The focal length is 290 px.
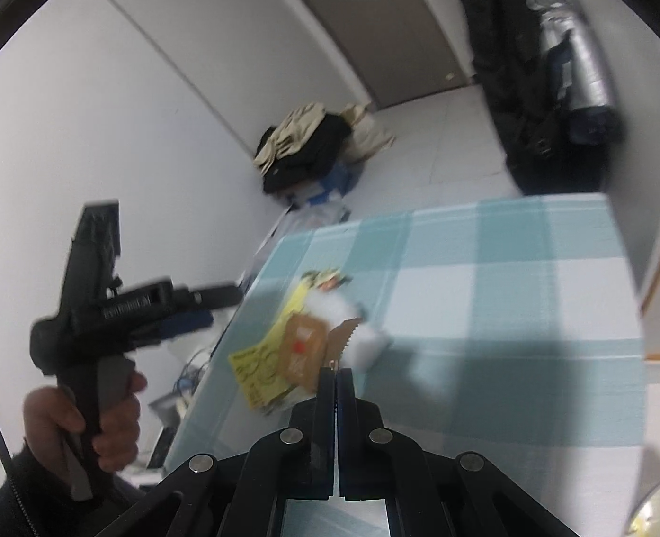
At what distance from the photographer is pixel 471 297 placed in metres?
0.21

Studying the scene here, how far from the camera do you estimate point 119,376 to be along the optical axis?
0.15 metres

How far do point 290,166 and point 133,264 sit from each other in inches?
28.99

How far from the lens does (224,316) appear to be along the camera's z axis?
1.01m

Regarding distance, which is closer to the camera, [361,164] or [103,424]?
[103,424]

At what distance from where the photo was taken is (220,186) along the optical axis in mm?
1201

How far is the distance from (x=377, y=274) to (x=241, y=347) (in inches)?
7.07

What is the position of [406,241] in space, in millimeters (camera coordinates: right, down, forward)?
(77, -29, 289)

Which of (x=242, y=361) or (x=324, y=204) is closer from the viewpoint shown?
(x=242, y=361)

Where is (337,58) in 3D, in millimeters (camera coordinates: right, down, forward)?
(54, -1735, 1939)

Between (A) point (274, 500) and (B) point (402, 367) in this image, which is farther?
(B) point (402, 367)

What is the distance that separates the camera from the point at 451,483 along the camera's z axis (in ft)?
0.18

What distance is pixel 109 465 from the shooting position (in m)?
0.12

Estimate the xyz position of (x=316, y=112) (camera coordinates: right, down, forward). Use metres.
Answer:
(-0.064, -0.747, 1.253)

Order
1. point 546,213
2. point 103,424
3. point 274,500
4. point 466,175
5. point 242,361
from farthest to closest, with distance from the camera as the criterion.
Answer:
point 466,175 → point 242,361 → point 546,213 → point 103,424 → point 274,500

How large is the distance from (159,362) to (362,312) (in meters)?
1.00

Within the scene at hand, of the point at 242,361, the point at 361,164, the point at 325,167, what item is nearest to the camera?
the point at 242,361

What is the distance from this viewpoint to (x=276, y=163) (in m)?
1.20

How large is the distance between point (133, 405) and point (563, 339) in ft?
0.98

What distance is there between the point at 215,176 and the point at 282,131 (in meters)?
0.35

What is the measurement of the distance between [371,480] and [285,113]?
70.72 inches

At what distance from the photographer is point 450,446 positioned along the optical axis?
14.4cm

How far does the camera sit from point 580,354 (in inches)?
5.01
